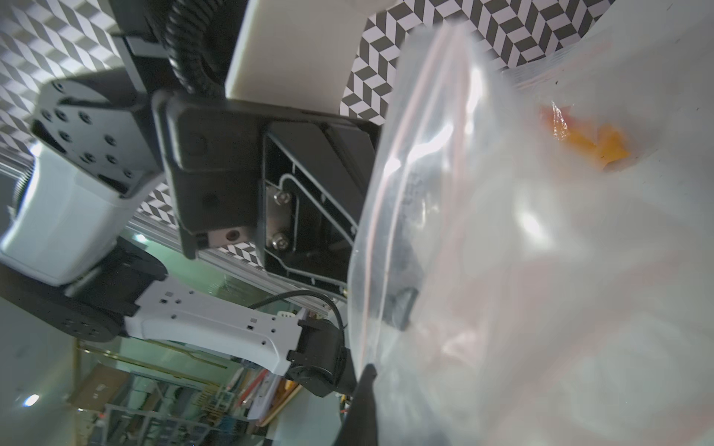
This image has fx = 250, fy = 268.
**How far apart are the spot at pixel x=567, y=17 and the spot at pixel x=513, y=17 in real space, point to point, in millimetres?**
84 mm

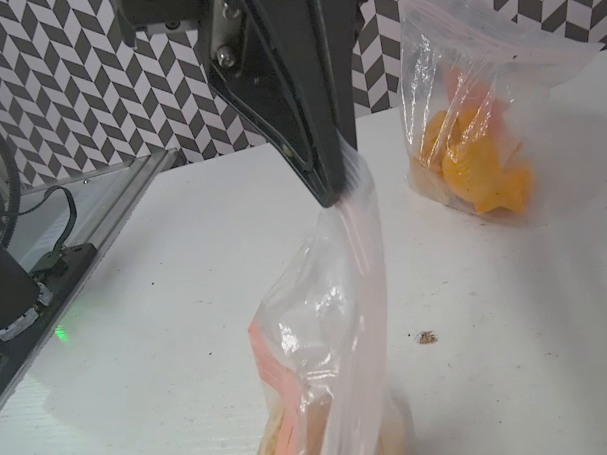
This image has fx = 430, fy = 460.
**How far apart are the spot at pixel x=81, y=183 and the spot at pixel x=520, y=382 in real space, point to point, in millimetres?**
652 mm

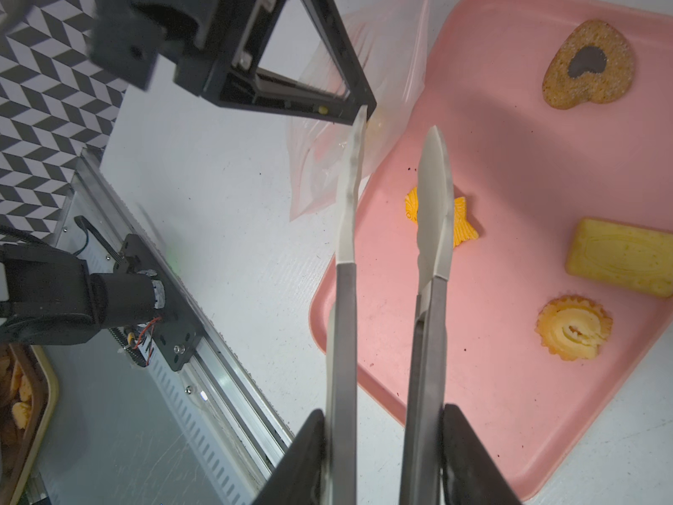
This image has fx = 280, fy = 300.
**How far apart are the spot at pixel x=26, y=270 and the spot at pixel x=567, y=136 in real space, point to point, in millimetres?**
460 mm

